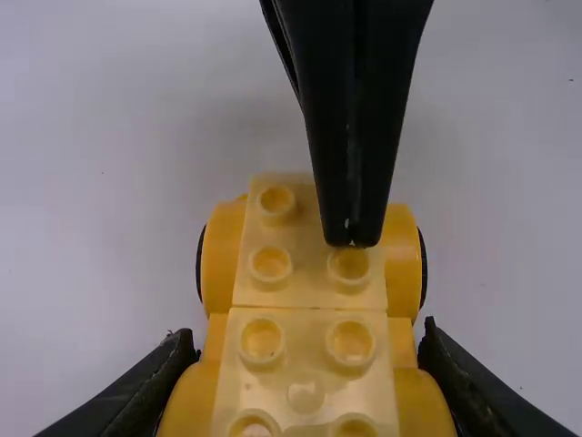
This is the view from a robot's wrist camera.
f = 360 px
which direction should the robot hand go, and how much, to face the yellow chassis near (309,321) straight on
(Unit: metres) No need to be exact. Right 0.00 m, up 0.03 m.
